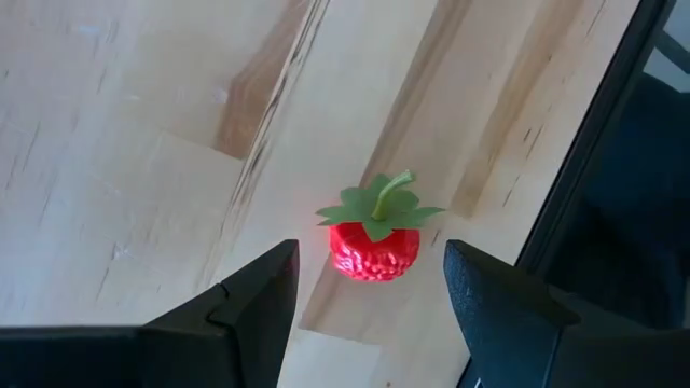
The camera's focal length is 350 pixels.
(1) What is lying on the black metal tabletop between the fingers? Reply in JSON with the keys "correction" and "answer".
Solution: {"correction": "The tabletop is light-coloured wood, not black metal.", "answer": "a strawberry"}
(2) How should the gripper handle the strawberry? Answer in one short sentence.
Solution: Grip it gently around its body, taking care not to bend the leaves or stem.
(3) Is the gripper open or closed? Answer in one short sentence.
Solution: The gripper is open.
(4) How far should I advance the hand so its fingertips are level with the red toy strawberry at [373, 248] in m? Tell me briefly.
Solution: 0.008 metres.
